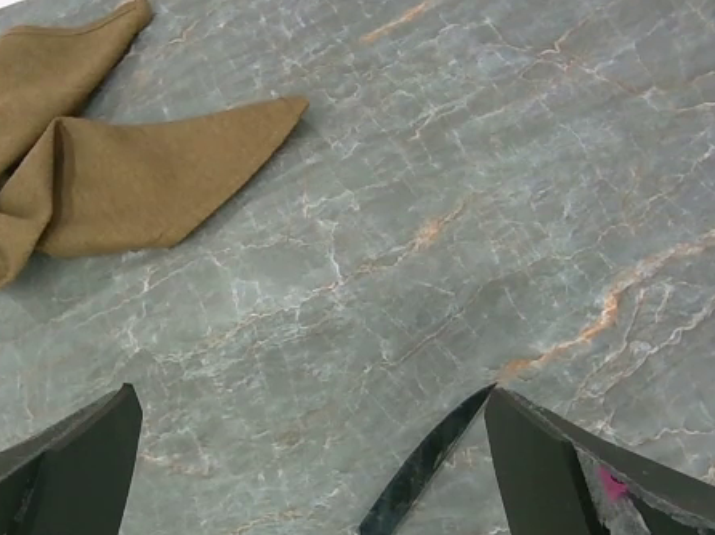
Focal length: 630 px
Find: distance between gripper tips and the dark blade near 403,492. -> approximately 21.0cm
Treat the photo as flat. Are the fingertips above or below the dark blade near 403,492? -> above
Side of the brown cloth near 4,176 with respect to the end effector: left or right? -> left
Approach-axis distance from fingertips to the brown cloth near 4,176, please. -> approximately 29.9cm
